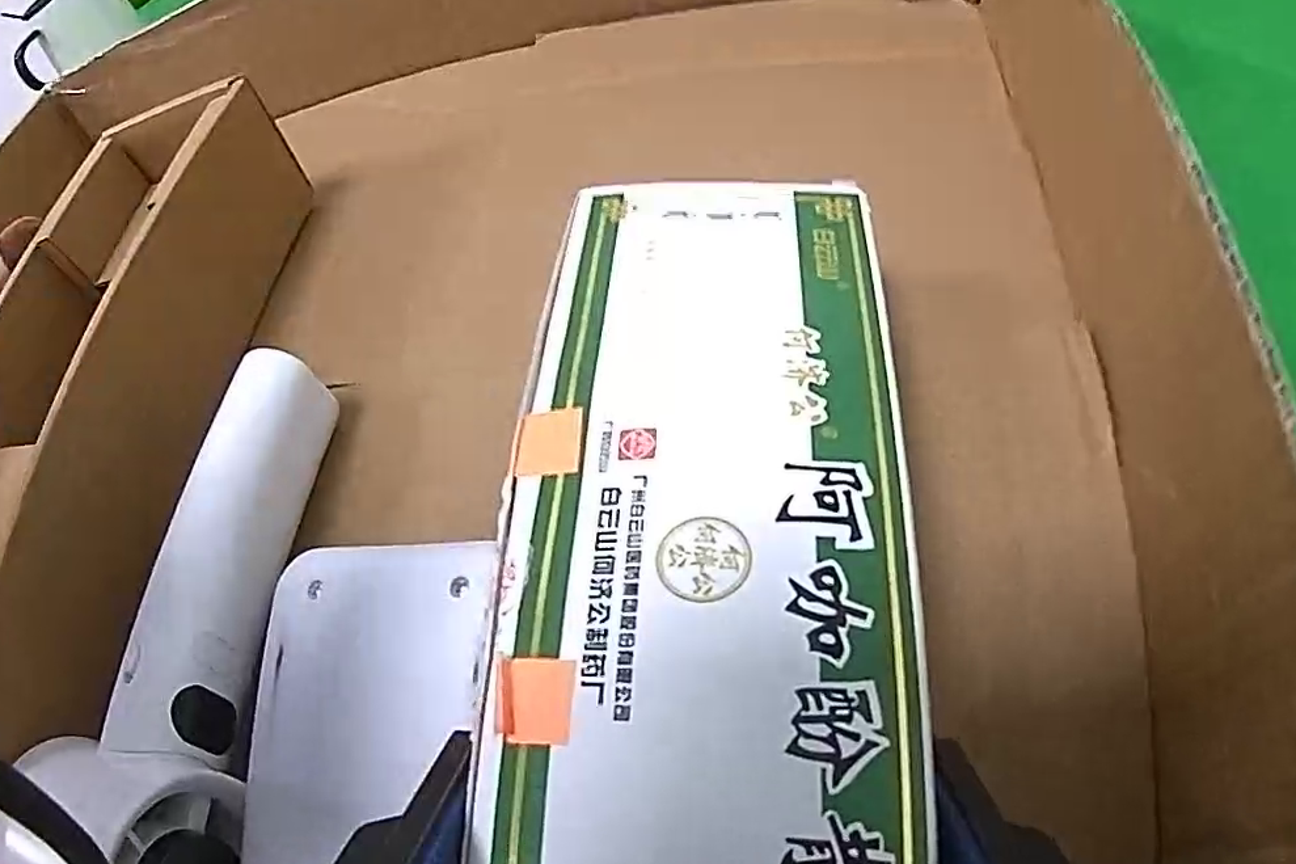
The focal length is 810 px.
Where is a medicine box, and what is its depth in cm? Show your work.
Position in the image: (710, 678)
Edge pixels: (484, 695), (928, 698)
Apparent size = √((928 − 484)² + (698 − 695)²) = 444 px
Actual size ≈ 6.0 cm
Depth = focal length × actual size ÷ apparent size = 810 × 6.0 ÷ 444 = 10.9 cm
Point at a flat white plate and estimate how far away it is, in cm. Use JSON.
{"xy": [370, 665], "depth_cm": 12.9}
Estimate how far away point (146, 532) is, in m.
0.153
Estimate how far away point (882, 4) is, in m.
0.211
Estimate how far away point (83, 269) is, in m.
0.165
